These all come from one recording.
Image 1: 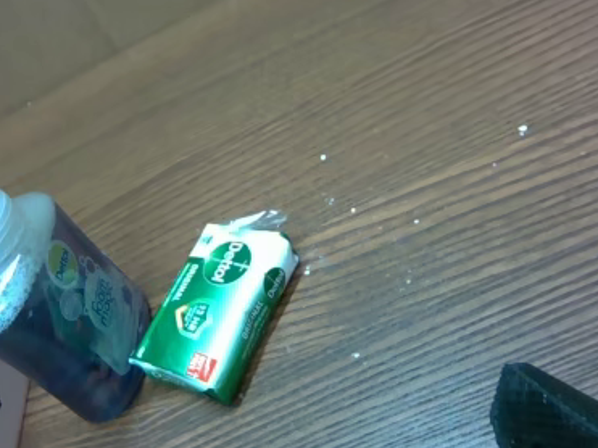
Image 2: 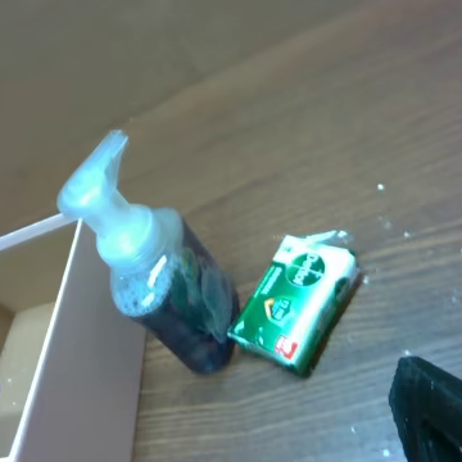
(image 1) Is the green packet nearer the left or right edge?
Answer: Left.
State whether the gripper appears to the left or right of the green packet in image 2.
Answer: Left.
